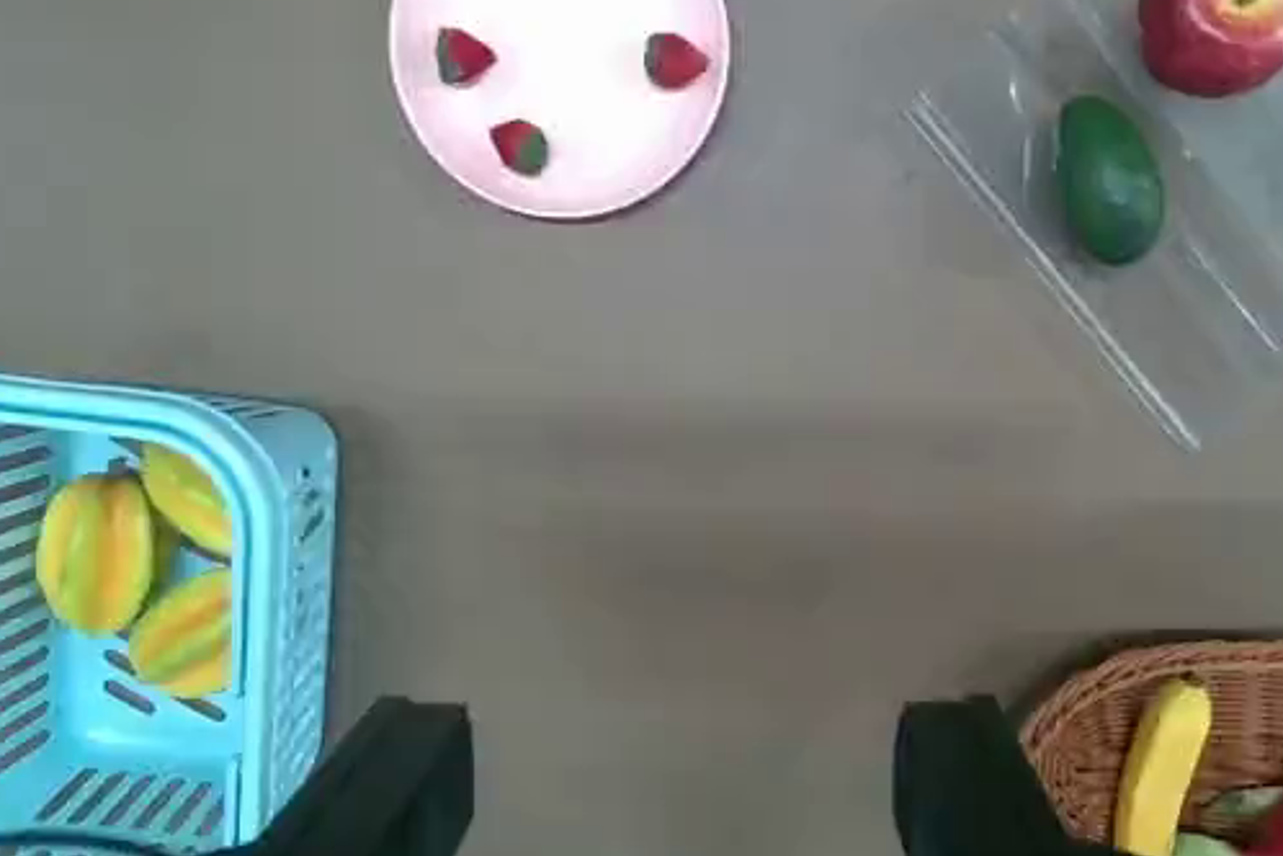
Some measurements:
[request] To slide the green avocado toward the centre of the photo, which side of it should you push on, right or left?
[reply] right
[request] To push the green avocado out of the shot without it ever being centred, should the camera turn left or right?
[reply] left
